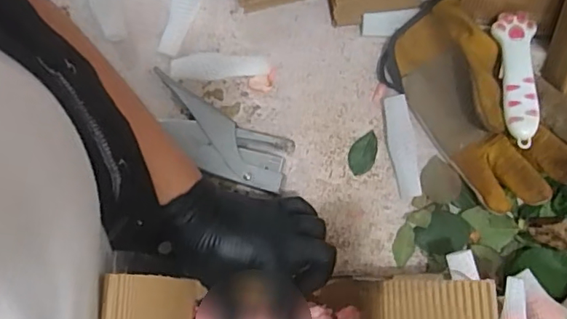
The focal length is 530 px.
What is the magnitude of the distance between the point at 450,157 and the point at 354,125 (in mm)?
89

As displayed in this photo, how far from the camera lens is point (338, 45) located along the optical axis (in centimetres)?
49.7

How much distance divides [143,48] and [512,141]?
34.2 cm

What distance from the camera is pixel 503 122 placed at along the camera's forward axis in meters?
0.43

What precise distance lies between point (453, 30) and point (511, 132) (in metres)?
0.10

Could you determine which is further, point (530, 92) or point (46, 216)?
point (530, 92)

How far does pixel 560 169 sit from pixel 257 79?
268mm

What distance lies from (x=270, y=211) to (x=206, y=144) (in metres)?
0.09

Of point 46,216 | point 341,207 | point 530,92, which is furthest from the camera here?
point 341,207

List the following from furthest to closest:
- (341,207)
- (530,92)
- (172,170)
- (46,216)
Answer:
(341,207) → (530,92) → (172,170) → (46,216)

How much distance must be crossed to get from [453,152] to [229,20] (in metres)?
0.24

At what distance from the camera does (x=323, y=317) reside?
39.6 cm

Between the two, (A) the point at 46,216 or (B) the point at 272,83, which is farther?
(B) the point at 272,83

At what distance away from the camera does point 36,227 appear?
0.624 ft

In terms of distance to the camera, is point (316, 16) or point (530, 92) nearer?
point (530, 92)

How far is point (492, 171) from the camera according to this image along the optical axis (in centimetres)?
43.9

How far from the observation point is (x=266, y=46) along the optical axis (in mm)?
499

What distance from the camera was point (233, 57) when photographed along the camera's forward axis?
0.49m

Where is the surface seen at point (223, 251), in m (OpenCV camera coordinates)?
(-0.043, 0.066, 0.380)

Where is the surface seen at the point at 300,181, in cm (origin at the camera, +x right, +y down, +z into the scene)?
(1.5, 1.9, 47.2)

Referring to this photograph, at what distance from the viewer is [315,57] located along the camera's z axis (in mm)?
495

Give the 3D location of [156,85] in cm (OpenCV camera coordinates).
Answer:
(-11.7, -6.9, 50.2)

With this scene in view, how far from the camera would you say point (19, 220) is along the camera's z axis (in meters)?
0.18
